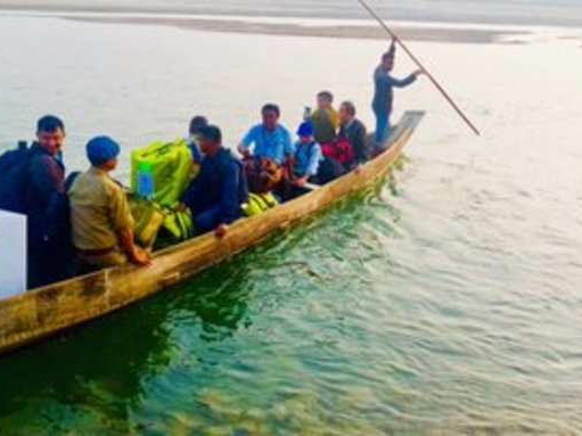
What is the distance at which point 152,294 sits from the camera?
881cm

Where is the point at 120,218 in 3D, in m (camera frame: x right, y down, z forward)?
(-1.60, 0.00, 7.66)

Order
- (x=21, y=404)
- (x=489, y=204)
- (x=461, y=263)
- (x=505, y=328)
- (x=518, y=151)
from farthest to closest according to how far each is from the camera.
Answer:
(x=518, y=151) → (x=489, y=204) → (x=461, y=263) → (x=505, y=328) → (x=21, y=404)

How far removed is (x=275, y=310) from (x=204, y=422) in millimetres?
2650

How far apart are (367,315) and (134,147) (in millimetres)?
9482

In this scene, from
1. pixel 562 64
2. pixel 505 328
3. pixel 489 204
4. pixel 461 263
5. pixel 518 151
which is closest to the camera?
pixel 505 328

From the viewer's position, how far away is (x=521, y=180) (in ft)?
53.7

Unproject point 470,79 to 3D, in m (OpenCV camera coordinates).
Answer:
(7.32, -5.65, 32.92)

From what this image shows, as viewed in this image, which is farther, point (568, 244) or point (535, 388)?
point (568, 244)

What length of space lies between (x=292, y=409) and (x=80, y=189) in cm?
278

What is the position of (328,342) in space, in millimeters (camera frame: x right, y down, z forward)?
(392, 1294, 8470)

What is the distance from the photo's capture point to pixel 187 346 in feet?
26.8

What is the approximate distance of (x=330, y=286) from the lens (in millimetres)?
10047

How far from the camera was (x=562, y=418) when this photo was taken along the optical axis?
23.4ft

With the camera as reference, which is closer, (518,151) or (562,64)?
(518,151)

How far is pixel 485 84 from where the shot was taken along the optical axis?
31462mm

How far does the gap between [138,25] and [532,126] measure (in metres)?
29.9

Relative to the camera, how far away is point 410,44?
4643cm

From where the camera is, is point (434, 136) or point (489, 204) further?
point (434, 136)

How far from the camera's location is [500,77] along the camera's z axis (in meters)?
33.7

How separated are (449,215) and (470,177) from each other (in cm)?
327

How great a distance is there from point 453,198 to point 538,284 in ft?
14.5

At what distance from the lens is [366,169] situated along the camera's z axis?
13.8m
